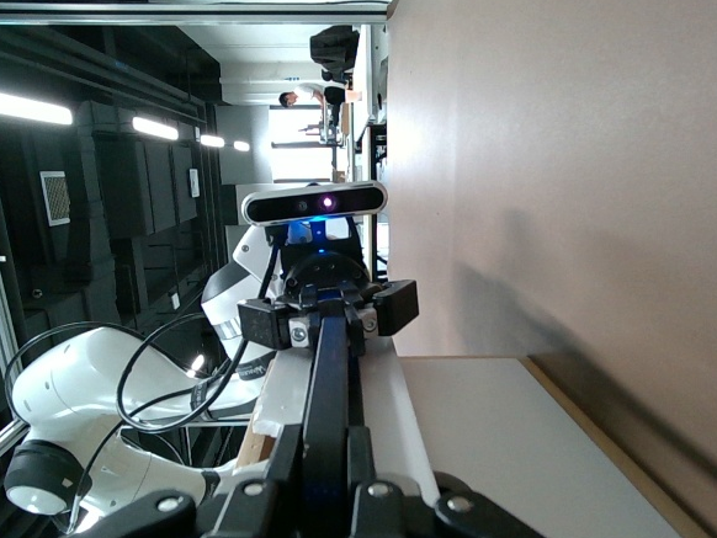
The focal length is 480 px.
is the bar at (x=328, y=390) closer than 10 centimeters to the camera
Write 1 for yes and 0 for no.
0
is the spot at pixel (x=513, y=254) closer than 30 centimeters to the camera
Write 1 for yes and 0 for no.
0
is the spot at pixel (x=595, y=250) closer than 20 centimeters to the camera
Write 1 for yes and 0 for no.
0
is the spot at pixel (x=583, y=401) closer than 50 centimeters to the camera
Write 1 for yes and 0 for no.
1
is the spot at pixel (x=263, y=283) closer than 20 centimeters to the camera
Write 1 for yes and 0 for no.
0
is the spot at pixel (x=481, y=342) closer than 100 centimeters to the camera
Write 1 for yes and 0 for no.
1
